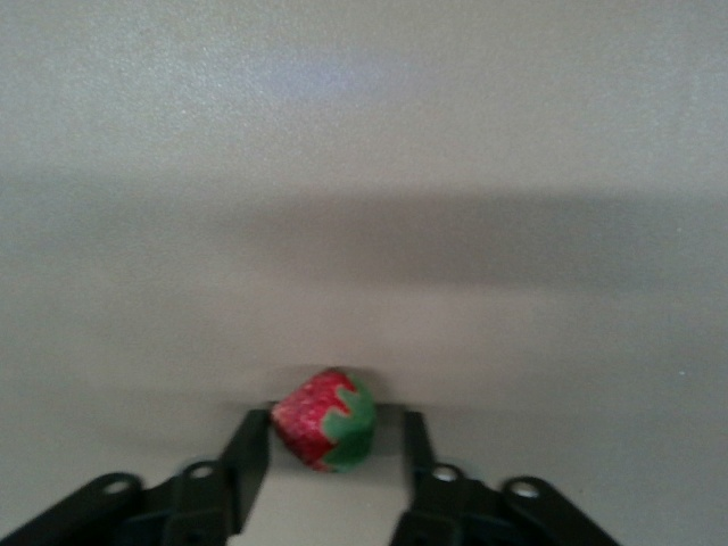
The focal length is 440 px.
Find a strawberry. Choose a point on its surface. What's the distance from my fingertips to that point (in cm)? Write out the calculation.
Where the fingertips would meet: pixel (337, 435), depth ~ 16.4 cm
Strawberry: pixel (324, 420), depth ~ 13.7 cm
Forward = object depth - fingertip depth = 13.7 - 16.4 = -2.7 cm
Right of the fingertips ~ -0.2 cm
Down from the fingertips ~ -1.4 cm
Straight-line distance = sqrt(forward**2 + right**2 + down**2) = sqrt((-2.7)**2 + (-0.2)**2 + (-1.4)**2) = 3.0 cm
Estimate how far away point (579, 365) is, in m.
0.15
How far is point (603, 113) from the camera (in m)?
0.13
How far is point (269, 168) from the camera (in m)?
0.13
